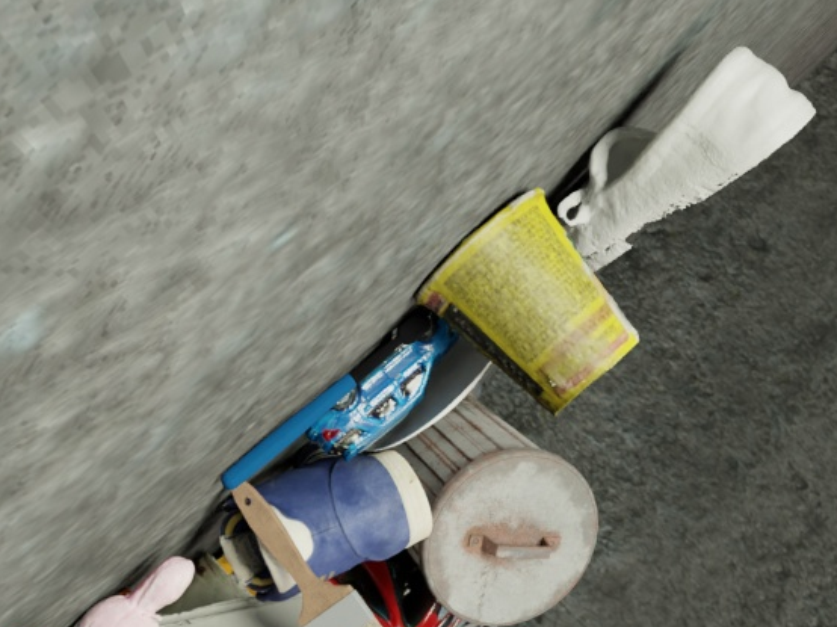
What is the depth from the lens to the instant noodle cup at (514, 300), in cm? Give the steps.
Opposite edges: (469, 234), (595, 380)
Physical size parallel to the image plane ≈ 11.3 cm
Apparent size = √((595 − 469)² + (380 − 234)²) = 193 px
Focal length ≈ 1390 px
Distance from the camera = focal length × physical size / apparent size = 1390 × 11.3 / 193 = 81.4 cm
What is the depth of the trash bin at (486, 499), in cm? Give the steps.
Opposite edges: (474, 399), (476, 625)
Physical size parallel to the image plane ≈ 16.6 cm
Apparent size = √((476 − 474)² + (625 − 399)²) = 226 px
Distance from the camera = focal length × physical size / apparent size = 1390 × 16.6 / 226 = 102.1 cm
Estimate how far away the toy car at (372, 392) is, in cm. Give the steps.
Opposite edges: (444, 321), (318, 453)
Physical size parallel to the image plane ≈ 11.7 cm
Apparent size = √((444 − 318)² + (453 − 321)²) = 182 px
Distance from the camera = focal length × physical size / apparent size = 1390 × 11.7 / 182 = 89.4 cm
